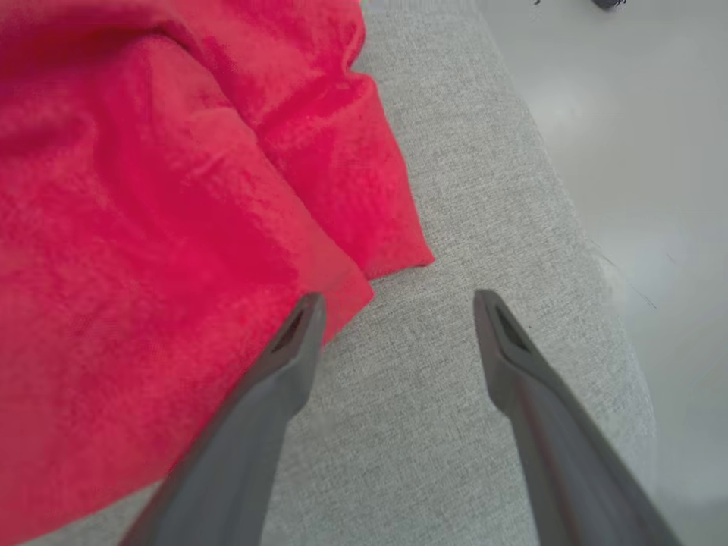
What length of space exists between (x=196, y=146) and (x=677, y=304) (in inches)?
8.62

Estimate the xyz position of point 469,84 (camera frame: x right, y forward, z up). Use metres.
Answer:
(0.043, 0.149, 0.077)

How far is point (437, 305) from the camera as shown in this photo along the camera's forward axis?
130 millimetres

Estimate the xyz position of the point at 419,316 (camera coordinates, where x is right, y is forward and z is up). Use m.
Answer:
(0.019, 0.128, -0.015)

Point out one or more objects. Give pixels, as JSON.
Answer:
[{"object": "red garment", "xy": [88, 227]}, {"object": "floor", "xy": [717, 190]}]

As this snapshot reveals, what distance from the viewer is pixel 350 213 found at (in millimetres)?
122

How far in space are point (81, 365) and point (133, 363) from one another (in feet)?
0.046

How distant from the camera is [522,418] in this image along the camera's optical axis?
0.074m

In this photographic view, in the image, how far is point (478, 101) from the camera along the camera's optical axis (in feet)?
0.487

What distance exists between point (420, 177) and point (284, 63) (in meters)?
0.059

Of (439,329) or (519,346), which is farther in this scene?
(439,329)

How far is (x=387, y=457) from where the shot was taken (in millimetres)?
119

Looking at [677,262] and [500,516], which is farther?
[677,262]

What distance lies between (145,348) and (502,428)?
0.375 ft

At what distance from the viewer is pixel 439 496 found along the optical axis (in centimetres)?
12.0

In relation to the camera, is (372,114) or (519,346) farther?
(372,114)

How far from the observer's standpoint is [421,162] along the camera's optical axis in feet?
0.451

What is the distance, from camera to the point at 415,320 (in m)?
0.128
